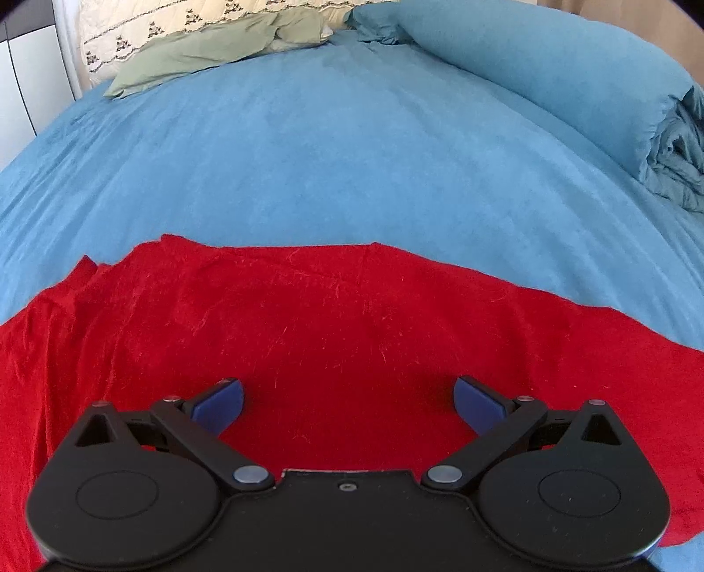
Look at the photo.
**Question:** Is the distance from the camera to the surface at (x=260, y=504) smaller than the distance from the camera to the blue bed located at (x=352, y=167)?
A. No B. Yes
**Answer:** B.

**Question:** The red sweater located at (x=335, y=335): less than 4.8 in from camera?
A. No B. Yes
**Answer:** A.

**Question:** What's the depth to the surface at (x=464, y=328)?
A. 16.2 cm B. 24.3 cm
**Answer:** A.

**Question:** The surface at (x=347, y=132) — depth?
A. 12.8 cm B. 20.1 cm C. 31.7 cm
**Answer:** C.

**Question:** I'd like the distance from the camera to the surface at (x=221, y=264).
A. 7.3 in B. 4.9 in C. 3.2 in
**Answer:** A.

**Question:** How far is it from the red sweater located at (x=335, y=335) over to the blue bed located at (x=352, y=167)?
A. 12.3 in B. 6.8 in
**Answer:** B.

